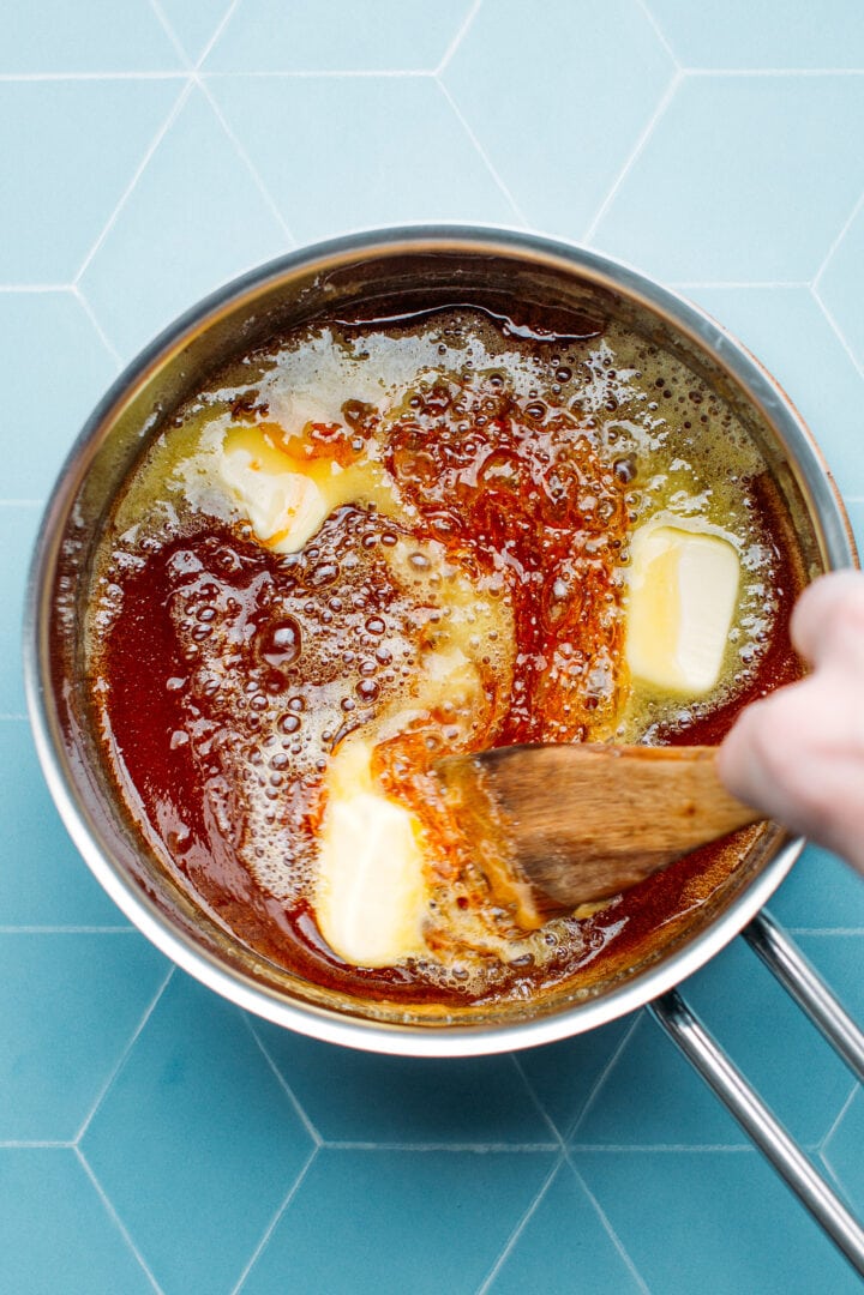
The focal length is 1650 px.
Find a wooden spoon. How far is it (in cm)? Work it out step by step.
Pixel: (586, 815)
Endpoints: (461, 829), (760, 813)
Size in pixels = √((760 − 461)² + (829 − 813)²) = 299 px
Actual size ≈ 7.0 cm
Distance = focal length × actual size ÷ size in pixels = 1650 × 7.0 ÷ 299 = 38.6 cm
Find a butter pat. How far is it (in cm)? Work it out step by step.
Pixel: (370, 871)
Endpoints: (354, 746), (379, 967)
Size in pixels = √((379 − 354)² + (967 − 746)²) = 222 px
Actual size ≈ 5.6 cm
Distance = focal length × actual size ÷ size in pixels = 1650 × 5.6 ÷ 222 = 41.6 cm
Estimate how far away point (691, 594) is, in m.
0.419
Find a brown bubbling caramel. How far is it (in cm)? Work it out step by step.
Pixel: (409, 624)
Endpoints: (177, 877), (664, 354)
Size in pixels = √((664 − 177)² + (877 − 354)²) = 715 px
Actual size ≈ 18.4 cm
Distance = focal length × actual size ÷ size in pixels = 1650 × 18.4 ÷ 715 = 42.5 cm
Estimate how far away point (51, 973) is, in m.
0.449
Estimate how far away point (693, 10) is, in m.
0.450
